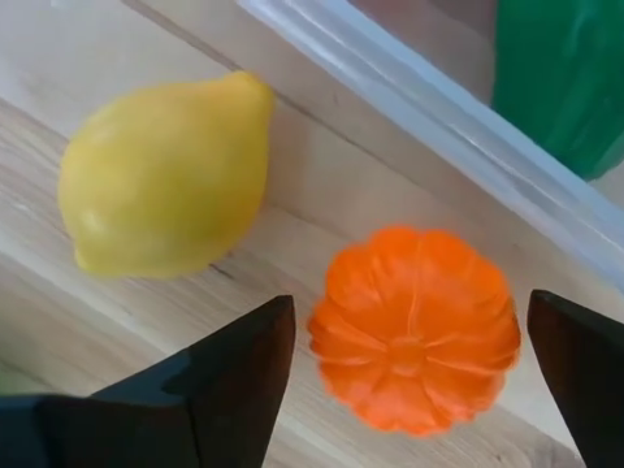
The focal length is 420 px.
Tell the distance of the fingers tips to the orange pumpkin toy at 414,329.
1.7 centimetres

